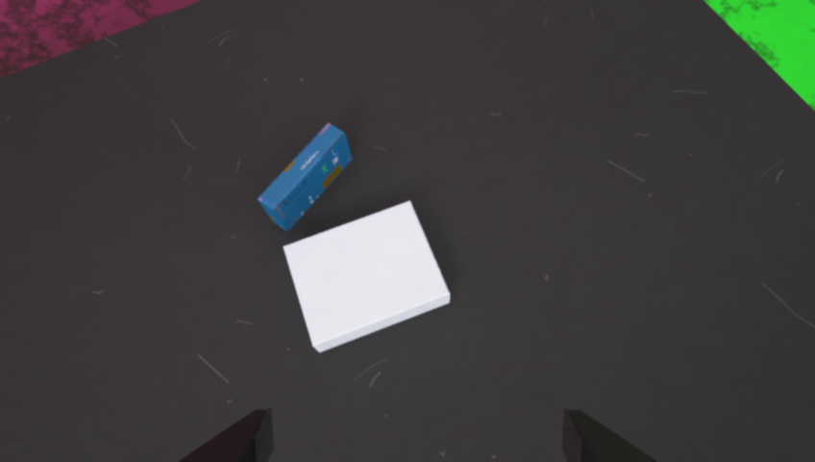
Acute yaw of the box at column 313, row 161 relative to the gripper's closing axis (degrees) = 54
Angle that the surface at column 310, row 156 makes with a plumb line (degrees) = 90
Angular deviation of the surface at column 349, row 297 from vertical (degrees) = 90
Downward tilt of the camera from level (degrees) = 66
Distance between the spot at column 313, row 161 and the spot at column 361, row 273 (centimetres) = 7
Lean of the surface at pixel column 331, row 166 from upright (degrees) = 0
